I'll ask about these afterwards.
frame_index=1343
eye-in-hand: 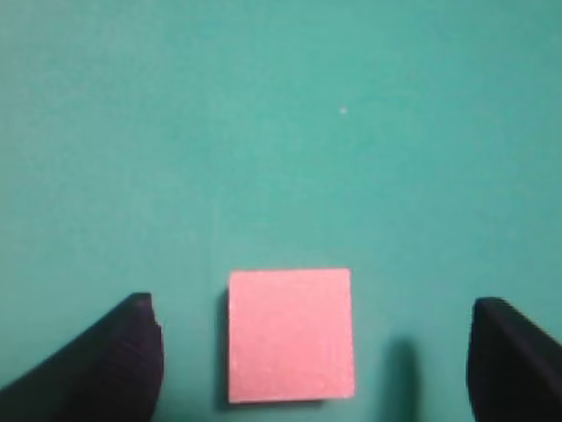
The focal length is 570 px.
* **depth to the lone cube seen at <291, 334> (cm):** 15
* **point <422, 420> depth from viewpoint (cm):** 18
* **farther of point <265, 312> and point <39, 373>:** point <265, 312>
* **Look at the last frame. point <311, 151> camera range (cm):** 19
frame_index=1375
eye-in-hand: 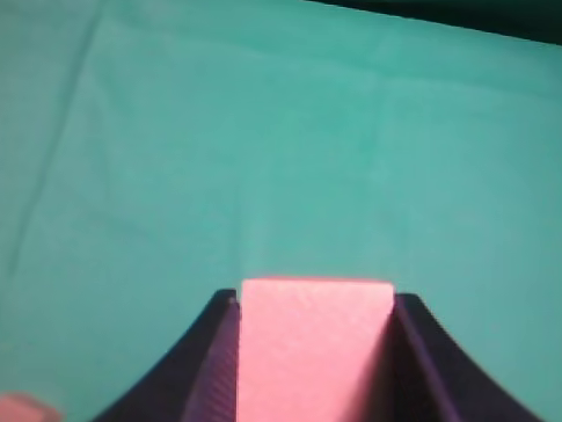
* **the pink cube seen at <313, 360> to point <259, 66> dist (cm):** 34
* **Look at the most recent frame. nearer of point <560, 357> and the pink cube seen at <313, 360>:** pink cube seen at <313, 360>
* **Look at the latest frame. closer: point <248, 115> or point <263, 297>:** point <263, 297>
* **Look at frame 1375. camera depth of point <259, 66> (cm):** 43
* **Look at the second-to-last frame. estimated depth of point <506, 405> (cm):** 10
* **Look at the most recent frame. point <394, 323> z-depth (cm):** 11
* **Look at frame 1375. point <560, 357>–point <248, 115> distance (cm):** 26
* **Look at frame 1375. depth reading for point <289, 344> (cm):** 12
